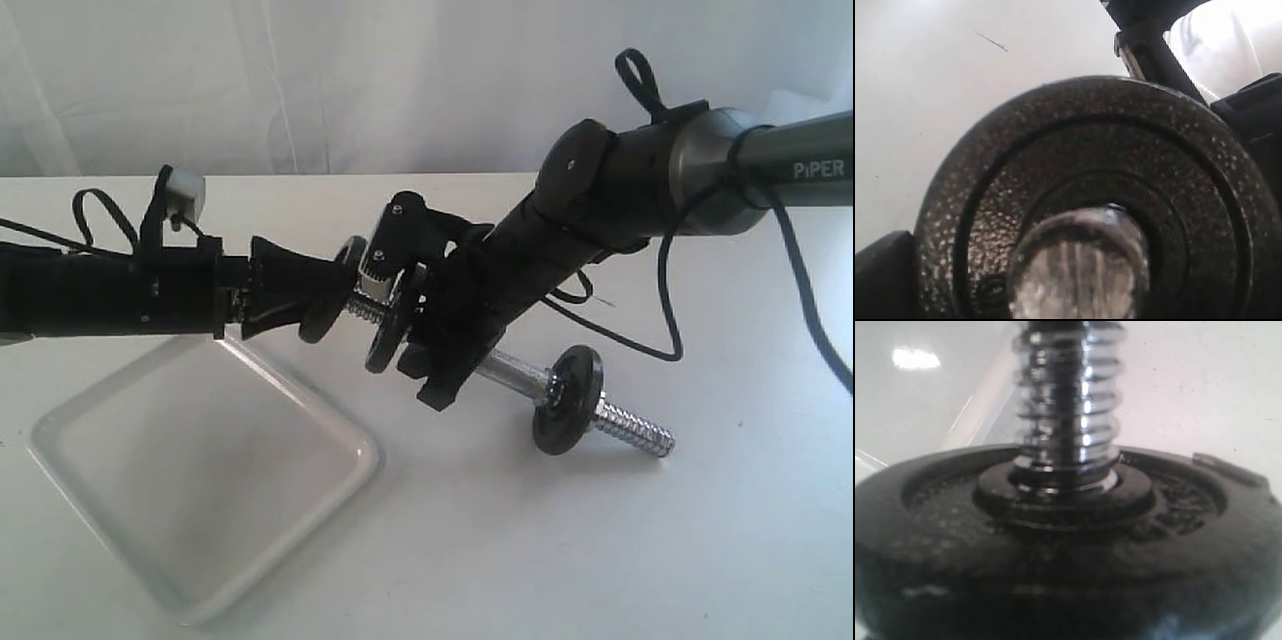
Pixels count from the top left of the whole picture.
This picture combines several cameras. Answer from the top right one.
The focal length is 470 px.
move to the plate seen at (1108, 150) in tool frame (inches; use signs: + is right and up and forward):
+0.0, +1.2, +0.2
